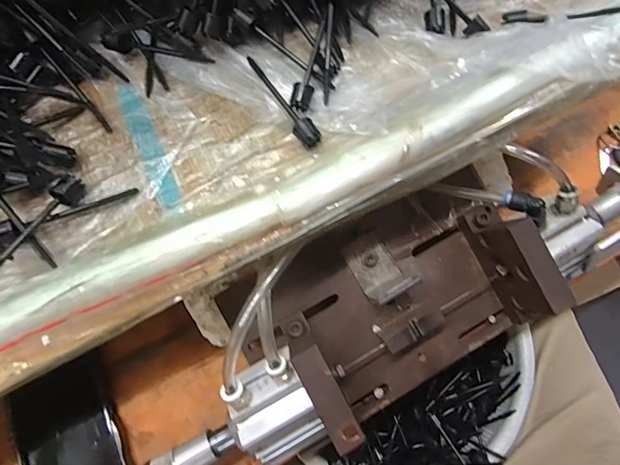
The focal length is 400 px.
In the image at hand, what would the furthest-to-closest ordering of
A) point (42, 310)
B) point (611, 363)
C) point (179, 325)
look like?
point (611, 363) > point (179, 325) > point (42, 310)

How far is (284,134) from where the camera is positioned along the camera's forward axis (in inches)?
11.04

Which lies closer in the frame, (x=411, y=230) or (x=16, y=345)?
(x=16, y=345)

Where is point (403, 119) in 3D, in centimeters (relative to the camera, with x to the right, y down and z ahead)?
(6.1, -7.3, 25.6)

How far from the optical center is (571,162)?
0.40m

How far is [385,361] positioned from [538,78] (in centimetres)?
24.0

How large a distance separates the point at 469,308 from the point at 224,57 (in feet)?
0.93

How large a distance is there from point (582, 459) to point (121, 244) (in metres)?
0.50

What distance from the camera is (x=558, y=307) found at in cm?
26.7

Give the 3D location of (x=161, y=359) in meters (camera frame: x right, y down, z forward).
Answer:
(-0.133, 0.115, 0.372)

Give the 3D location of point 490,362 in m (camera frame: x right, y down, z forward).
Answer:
(0.241, 0.174, 0.517)

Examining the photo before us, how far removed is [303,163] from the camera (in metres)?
0.26

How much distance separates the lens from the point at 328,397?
0.26 meters

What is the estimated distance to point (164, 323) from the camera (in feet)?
1.23

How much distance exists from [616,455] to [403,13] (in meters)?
0.51

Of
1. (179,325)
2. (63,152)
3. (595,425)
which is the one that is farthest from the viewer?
(595,425)

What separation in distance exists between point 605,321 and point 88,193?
116.4 cm

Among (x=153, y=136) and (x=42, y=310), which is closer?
(x=42, y=310)

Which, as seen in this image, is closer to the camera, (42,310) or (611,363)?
(42,310)

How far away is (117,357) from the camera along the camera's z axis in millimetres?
369

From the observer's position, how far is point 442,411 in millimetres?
466

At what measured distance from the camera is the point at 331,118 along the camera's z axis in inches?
10.89

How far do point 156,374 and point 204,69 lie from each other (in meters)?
0.26
